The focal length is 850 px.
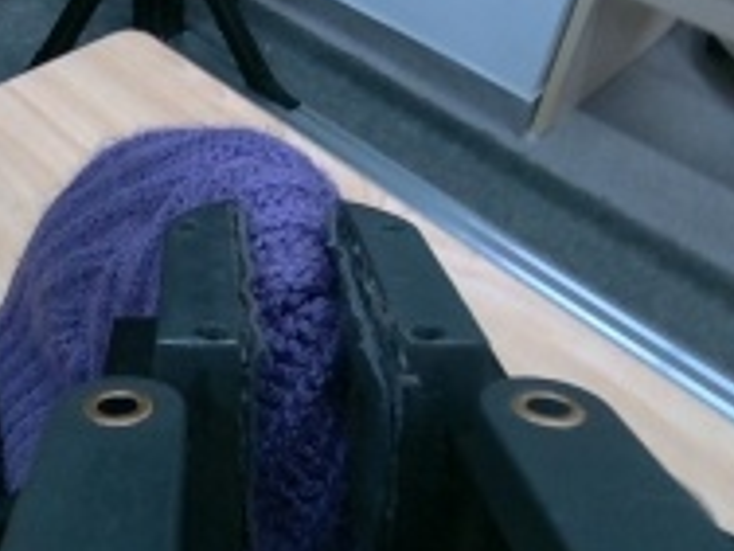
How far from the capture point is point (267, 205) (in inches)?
4.75

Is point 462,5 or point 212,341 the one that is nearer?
point 212,341

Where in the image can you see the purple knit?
[68, 338]

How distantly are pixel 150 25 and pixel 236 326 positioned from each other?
172.3 cm

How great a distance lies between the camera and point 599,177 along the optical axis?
162.1 centimetres

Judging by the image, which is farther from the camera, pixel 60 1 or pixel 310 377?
pixel 60 1

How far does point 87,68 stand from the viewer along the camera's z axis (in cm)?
67.0

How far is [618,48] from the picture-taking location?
5.767 ft

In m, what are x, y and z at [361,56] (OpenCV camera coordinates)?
(-0.016, -0.458, 1.778)

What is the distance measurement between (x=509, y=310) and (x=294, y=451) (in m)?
0.484

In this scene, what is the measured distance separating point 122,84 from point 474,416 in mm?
642

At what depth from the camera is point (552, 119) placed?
5.504 feet

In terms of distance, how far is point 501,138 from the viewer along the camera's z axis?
5.433ft

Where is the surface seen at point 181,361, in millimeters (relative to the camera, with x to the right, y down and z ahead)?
(-17, 8, 75)

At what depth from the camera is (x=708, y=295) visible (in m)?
1.462

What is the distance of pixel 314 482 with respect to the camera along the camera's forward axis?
9.4 centimetres

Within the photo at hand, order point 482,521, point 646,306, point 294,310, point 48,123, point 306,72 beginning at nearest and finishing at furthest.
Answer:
point 482,521 → point 294,310 → point 48,123 → point 646,306 → point 306,72

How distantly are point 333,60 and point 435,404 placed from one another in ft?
5.695
